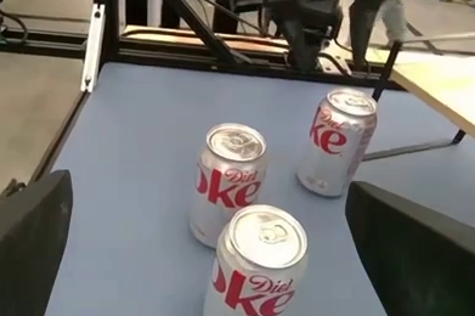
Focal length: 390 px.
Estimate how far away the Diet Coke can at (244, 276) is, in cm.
27.1
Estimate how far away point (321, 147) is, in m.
0.45
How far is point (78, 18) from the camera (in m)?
2.96
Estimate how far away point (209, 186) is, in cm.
36.7
